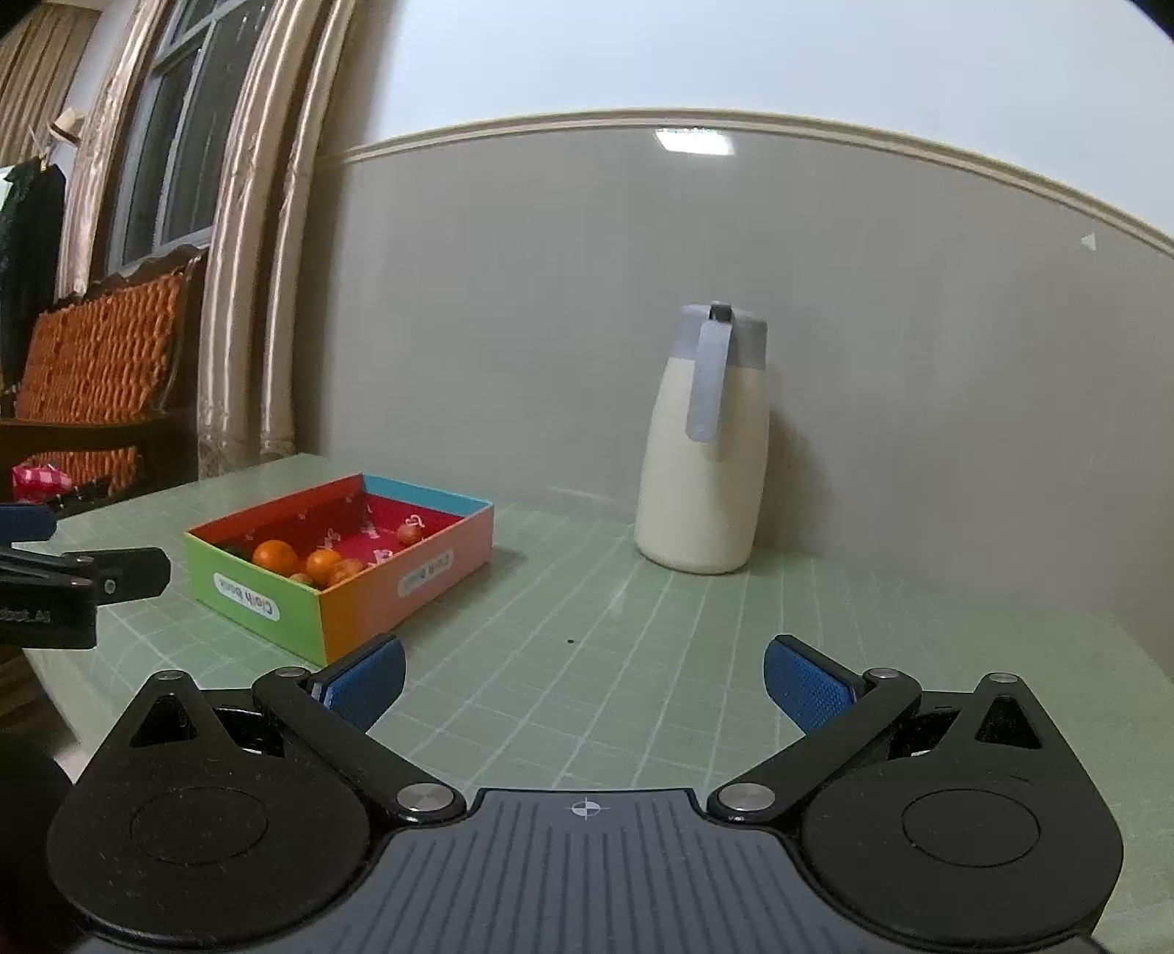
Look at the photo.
Would the white jug make it through a 9 centimeters-wide passage? -> no
Which is the more distant of the white jug and the orange fruit at <275, 555>? -> the white jug
How long is the white jug physically? Report lengths in centimeters. A rough figure will do. -> 26 centimeters
